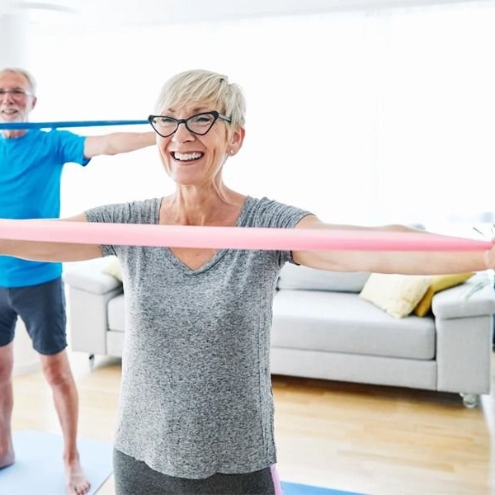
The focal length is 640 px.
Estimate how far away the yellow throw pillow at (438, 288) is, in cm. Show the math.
Endpoints: (415, 316), (466, 273)
Real span: about 37.7 cm
Span in pixels = sqrt((466 - 415)^2 + (316 - 273)^2) = 67 px
Distance from the camera = focal length * real span / span in pixels = 640 * 37.7 / 67 = 360.1 cm
